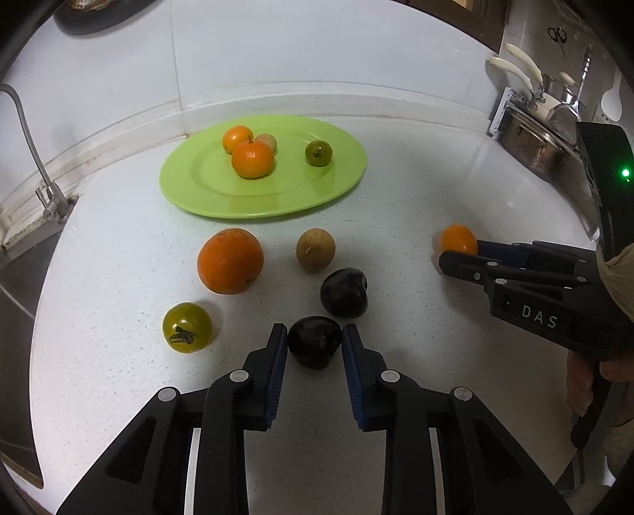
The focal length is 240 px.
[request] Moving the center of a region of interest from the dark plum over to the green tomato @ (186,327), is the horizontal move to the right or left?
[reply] left
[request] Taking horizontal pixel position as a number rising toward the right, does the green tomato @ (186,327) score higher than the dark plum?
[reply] no
